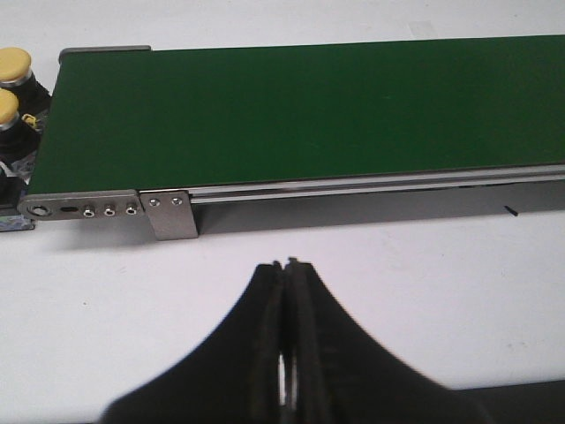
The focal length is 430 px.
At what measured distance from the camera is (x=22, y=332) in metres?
0.317

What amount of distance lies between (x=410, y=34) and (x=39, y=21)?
1.449 feet

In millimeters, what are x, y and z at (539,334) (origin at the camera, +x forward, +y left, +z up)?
(331, -195, -108)

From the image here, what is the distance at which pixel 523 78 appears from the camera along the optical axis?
1.261 feet

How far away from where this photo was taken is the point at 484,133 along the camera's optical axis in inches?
13.63

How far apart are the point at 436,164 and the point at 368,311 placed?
124 millimetres

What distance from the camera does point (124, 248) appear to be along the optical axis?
1.172 ft

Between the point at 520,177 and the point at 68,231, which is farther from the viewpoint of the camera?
the point at 68,231

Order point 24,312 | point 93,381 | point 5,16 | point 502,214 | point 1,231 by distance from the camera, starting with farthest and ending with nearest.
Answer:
1. point 5,16
2. point 502,214
3. point 1,231
4. point 24,312
5. point 93,381

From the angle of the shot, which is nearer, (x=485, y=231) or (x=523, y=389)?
(x=523, y=389)

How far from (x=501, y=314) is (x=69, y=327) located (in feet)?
1.074

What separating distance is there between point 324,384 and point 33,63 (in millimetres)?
518

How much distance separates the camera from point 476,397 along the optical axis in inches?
11.88

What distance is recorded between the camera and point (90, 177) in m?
0.310

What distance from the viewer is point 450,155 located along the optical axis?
0.333 meters

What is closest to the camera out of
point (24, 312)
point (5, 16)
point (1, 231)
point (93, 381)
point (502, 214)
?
point (93, 381)

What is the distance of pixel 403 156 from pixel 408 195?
0.076m

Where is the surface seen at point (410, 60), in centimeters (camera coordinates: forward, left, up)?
(39.3, -11.4, 11.9)

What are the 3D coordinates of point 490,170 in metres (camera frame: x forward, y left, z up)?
(0.329, -0.156, 0.017)

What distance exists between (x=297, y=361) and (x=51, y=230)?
13.52 inches

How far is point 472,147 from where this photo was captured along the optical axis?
33.8 cm

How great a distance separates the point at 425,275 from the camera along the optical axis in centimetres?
35.4
